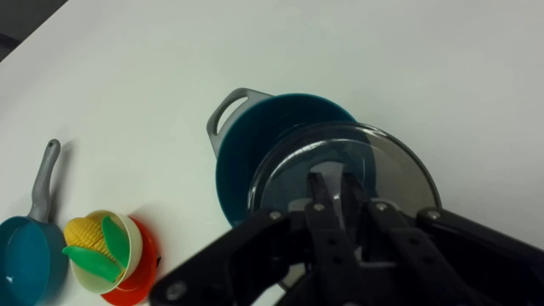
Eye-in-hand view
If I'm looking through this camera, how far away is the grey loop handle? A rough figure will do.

Approximately 22 cm.

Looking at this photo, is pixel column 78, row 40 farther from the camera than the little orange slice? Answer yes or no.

I don't see any little orange slice in this image.

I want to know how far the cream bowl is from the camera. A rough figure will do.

Looks like 31 cm.

